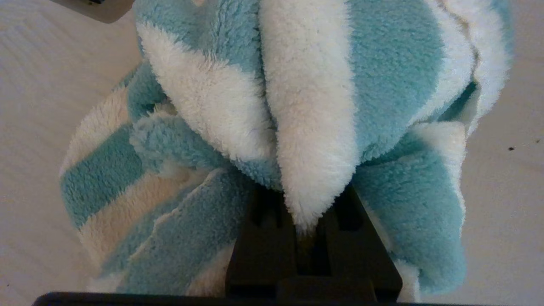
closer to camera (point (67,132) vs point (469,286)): Point (469,286)
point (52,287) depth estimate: 19.0 cm
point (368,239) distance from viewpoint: 8.0 cm
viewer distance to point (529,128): 14.4 cm
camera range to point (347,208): 9.4 cm
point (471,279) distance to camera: 13.1 cm
